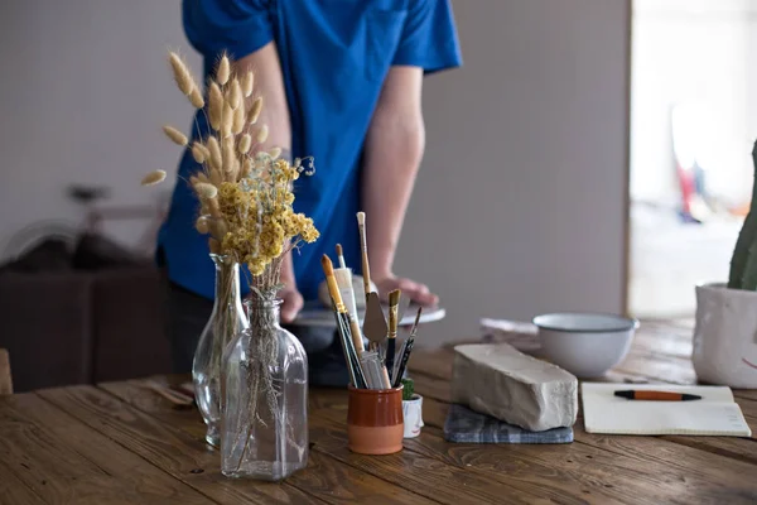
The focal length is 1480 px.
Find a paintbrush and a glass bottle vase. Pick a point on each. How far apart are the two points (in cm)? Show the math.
Paintbrush: at (343, 326), depth ≈ 207.3 cm
Glass bottle vase: at (215, 345), depth ≈ 216.8 cm
Offset across the image ≈ 19.4 cm
Depth offset = 216.8 - 207.3 = 9.5 cm
Straight-line distance = sqrt(offset across the image^2 + depth offset^2) = sqrt(19.4^2 + 9.5^2) = 21.6 cm
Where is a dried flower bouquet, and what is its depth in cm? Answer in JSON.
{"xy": [241, 198], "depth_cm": 193.8}
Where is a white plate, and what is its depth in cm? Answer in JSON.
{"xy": [329, 321], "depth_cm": 242.9}
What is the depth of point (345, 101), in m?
2.737
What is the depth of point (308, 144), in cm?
274.6
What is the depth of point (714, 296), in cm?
245.8
